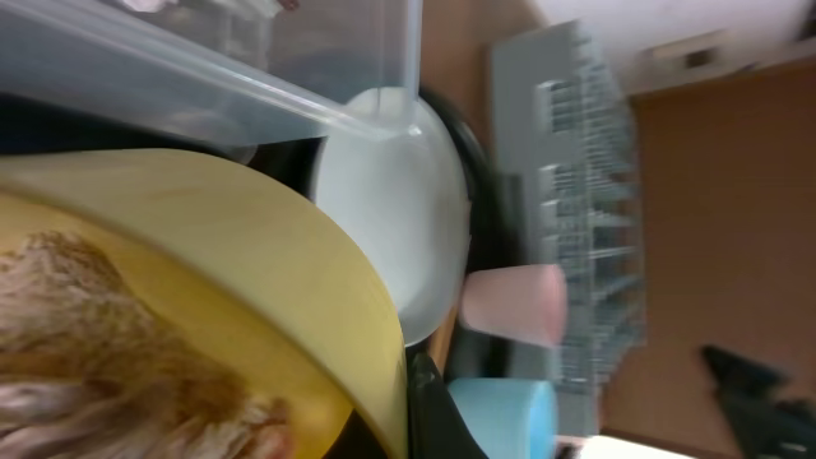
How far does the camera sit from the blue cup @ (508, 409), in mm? 332 millimeters
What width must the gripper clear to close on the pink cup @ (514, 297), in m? 0.064 meters
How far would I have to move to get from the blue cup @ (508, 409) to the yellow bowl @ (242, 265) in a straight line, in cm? 32.1 centimeters
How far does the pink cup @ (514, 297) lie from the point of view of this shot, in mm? 364 millimeters
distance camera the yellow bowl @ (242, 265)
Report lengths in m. 0.063 meters
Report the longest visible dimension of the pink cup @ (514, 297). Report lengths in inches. 3.8 inches
